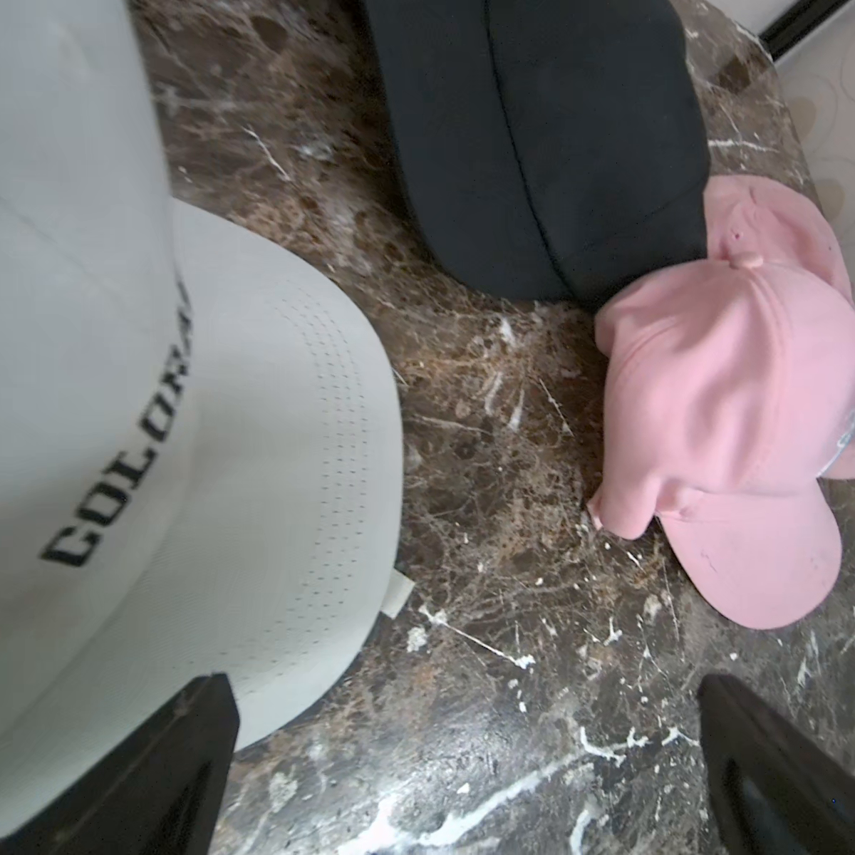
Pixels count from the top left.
- Along the line the hand is pointing, how far ahead of the fingertips does the pink cap at (732, 343) lie?
a) 312 millimeters b) 674 millimeters c) 145 millimeters
- c
- how far is the pink cap at (732, 343) off the gripper centerline, left or right?
a) right 121 millimeters b) left 121 millimeters
- a
- Gripper vs the pink cap at (732, 343) in the camera picture: move up or move down to point straight at it?
a) down b) up
- b
- How far is the white brim at (252, 600) in front of your fingers, counting only the gripper's forward direction?
a) 51 millimeters b) 93 millimeters c) 168 millimeters
- a
- With respect to the gripper, is the white brim at (252, 600) located on the left or on the right?
a) right b) left
- b
